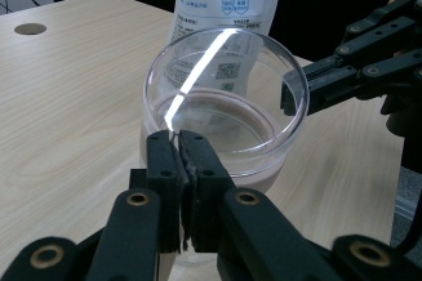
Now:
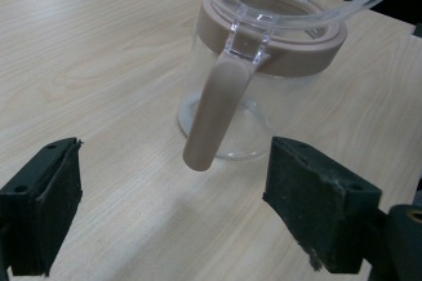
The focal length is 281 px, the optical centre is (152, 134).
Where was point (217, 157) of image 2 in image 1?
[177, 264]
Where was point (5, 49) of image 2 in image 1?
out of view
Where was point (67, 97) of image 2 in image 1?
[20, 200]
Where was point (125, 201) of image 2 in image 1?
out of view
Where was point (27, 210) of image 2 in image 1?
on the gripper
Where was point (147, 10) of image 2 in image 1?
[110, 84]
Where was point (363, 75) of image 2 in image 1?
[322, 143]
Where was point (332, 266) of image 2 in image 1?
on the gripper
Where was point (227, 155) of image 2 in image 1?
[187, 261]
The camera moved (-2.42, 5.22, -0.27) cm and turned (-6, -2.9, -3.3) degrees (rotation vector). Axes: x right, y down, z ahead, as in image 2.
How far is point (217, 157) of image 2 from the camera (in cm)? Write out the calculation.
Same point in image 1: (177, 264)
Lens distortion: small
Without the rotation = (177, 264) rotated by (6, 2.9, 3.3) degrees = (184, 232)
Disparity in y = 232 - 157 = 75 px
Pixels from centre = 232 - 134 = 98 px
Depth = (focal length · move down - pixels from centre · move ahead) / disparity = (281 · 5.22 - 98 · (-0.27)) / 75 = (1466.82 - (-26.46)) / 75 = 1493.28 / 75 = 19.9 cm
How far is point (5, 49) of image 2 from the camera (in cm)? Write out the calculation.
Same point in image 1: out of view, so can't triangulate
Depth ≈ 26.2 cm
